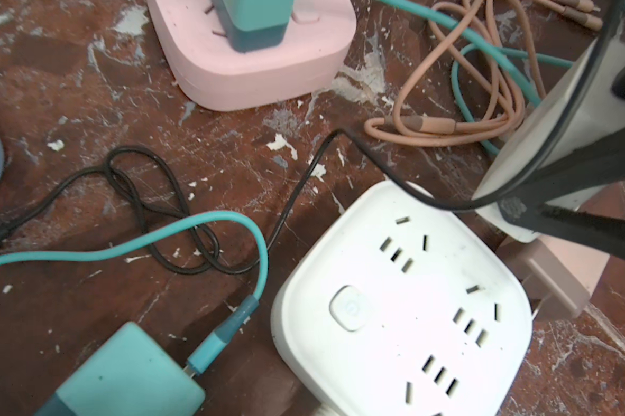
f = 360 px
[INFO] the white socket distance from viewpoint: 147 millimetres
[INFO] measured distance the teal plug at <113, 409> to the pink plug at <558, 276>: 203 millimetres
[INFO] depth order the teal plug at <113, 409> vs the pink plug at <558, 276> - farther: The pink plug
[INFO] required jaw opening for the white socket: 98 millimetres
